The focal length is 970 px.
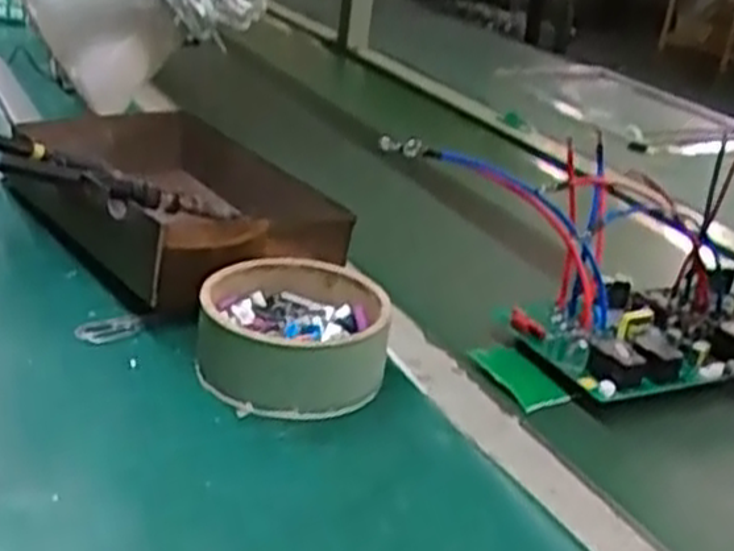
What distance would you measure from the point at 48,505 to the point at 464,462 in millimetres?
232

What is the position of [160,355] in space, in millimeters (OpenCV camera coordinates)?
(-139, 53, 648)

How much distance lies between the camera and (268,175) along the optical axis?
0.81 meters

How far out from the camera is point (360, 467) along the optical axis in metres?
0.55

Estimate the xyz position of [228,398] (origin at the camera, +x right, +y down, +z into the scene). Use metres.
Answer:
(-0.084, 0.075, 0.591)

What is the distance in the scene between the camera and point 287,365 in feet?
1.89

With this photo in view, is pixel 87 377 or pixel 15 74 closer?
pixel 87 377

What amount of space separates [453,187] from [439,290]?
0.10 meters

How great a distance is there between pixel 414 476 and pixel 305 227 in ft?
0.81

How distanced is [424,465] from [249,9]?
61.6 cm

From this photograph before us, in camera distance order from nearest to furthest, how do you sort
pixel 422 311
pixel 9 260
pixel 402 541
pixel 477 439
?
pixel 402 541 → pixel 477 439 → pixel 9 260 → pixel 422 311

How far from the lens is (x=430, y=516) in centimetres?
51.6

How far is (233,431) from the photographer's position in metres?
0.58

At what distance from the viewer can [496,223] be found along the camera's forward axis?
33.47 inches

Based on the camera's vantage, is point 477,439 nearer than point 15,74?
Yes

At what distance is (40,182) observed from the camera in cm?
76.1

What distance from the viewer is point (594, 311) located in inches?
28.01

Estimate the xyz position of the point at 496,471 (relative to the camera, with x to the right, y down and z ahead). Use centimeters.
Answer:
(7.5, 11.4, 56.4)

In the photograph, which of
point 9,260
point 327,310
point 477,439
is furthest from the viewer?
point 9,260

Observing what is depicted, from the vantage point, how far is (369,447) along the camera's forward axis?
576 millimetres

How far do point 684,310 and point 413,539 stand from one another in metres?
0.39

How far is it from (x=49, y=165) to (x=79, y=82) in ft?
0.67
